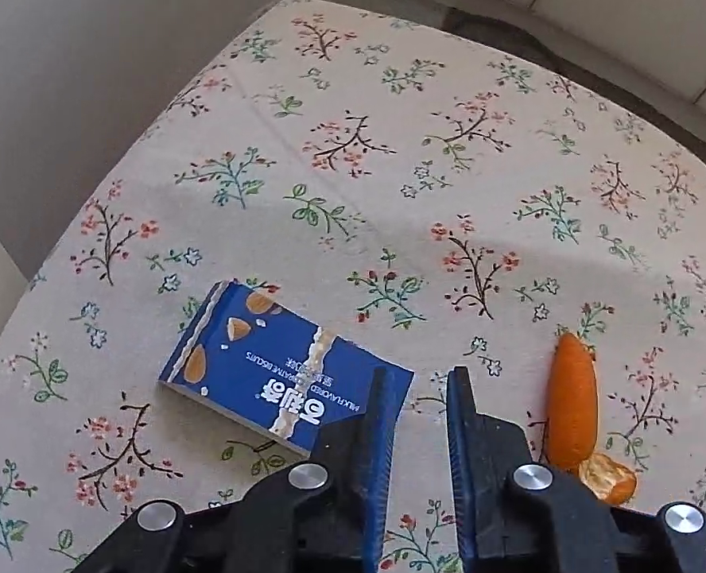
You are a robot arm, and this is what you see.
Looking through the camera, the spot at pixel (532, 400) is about 24.4 cm away.
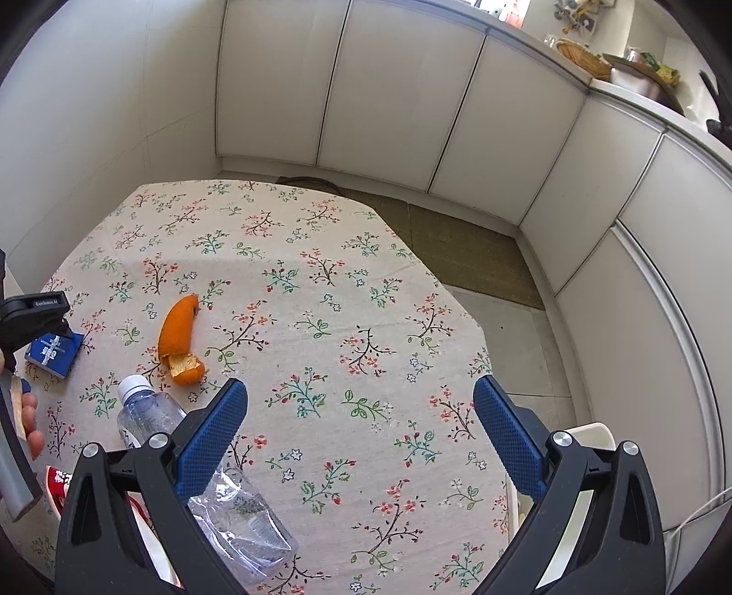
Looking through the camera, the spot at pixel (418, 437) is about 22.4 cm away.
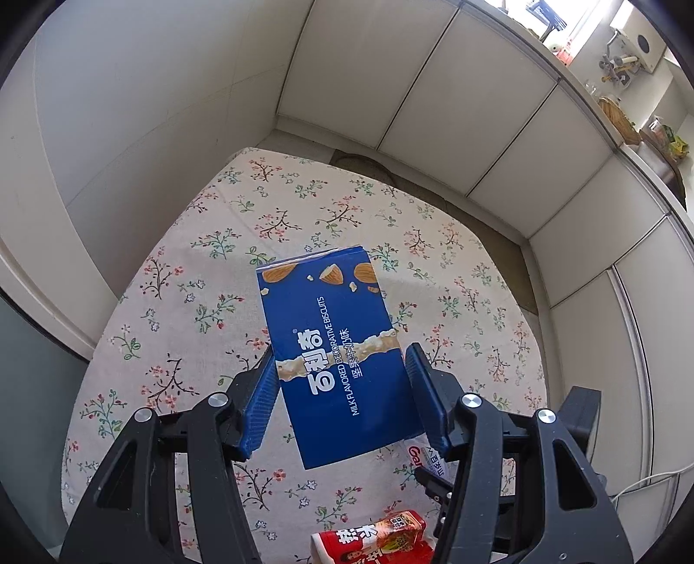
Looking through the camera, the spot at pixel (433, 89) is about 64.9 cm away.
